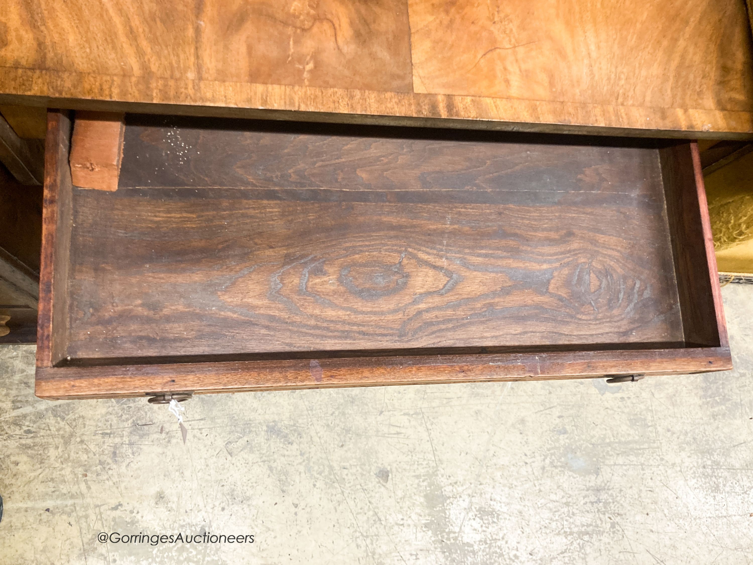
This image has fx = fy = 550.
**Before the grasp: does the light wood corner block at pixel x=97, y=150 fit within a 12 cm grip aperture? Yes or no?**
Yes

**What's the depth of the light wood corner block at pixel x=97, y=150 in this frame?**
54.8 cm

